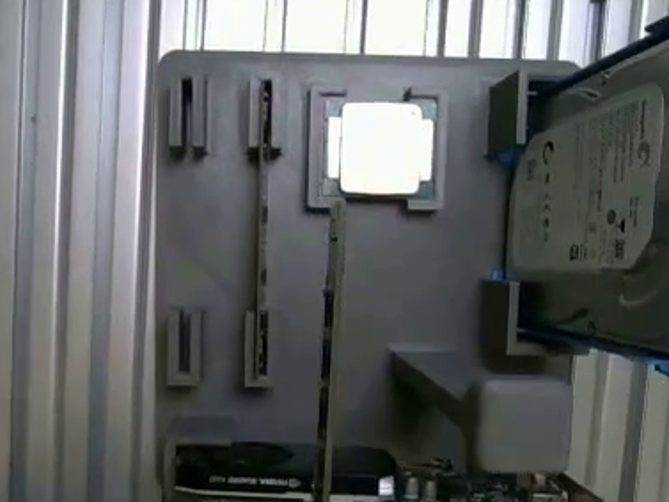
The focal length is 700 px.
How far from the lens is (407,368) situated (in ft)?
1.045

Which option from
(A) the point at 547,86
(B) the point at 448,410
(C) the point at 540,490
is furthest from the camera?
(A) the point at 547,86

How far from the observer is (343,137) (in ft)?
1.097

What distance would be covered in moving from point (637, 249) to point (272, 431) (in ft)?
0.608

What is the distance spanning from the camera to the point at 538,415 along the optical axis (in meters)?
0.216

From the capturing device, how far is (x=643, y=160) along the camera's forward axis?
0.246 meters

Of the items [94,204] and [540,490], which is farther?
[94,204]

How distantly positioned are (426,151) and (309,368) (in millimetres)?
118

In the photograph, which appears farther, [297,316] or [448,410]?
[297,316]

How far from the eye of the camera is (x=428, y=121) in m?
0.342

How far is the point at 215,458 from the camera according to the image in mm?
280

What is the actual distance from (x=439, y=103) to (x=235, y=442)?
0.607ft

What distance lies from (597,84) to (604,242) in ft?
0.202

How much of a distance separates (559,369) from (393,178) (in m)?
0.131

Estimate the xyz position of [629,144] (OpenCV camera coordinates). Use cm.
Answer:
(10.0, -3.6, 25.4)

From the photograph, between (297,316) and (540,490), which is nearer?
(540,490)

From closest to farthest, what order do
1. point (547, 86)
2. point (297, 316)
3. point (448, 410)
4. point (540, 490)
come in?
1. point (448, 410)
2. point (540, 490)
3. point (547, 86)
4. point (297, 316)

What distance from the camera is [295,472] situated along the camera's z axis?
272 mm

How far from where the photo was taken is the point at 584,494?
25.9cm

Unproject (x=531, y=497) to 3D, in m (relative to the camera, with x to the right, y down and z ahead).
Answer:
(0.079, 0.099, 0.279)

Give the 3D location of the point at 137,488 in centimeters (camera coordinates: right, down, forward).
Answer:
(-10.1, 12.2, 34.0)

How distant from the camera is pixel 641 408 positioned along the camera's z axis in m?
0.375

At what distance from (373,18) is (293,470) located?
222 mm
